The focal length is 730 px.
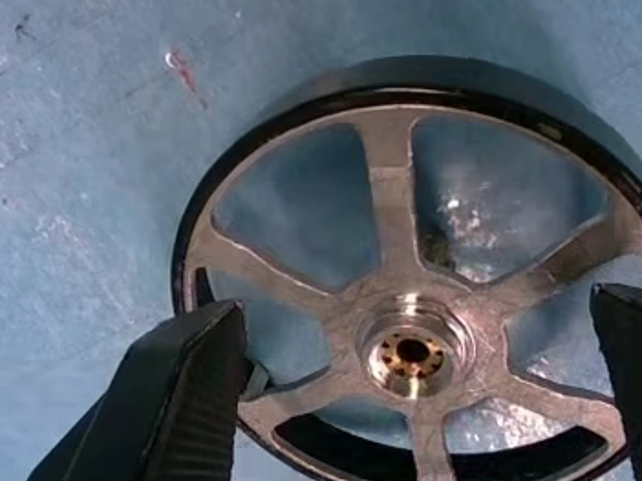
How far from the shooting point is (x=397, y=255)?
0.115 metres

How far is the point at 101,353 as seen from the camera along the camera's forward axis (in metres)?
0.150

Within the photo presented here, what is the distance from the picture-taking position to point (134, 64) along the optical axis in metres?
0.126

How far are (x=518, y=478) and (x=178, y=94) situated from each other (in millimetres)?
95

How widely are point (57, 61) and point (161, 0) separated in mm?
22

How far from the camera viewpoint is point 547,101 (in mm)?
109

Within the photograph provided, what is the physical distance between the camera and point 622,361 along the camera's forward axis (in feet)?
0.329

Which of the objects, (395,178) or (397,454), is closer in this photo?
(395,178)

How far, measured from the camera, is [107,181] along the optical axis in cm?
13.5

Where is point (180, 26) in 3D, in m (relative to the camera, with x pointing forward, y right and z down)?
(0.123, -0.024, -0.036)

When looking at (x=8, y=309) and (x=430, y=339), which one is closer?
(x=430, y=339)

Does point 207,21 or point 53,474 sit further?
point 207,21

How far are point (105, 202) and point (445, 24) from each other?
0.070 m

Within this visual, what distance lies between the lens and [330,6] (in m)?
0.120

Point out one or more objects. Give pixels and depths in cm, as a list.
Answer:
- spoked rotor (410,231): 11.3 cm

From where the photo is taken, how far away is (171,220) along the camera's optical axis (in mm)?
137

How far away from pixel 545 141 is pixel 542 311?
0.045 meters

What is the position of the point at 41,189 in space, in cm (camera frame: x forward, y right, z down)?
(13.6, -5.2, -0.9)
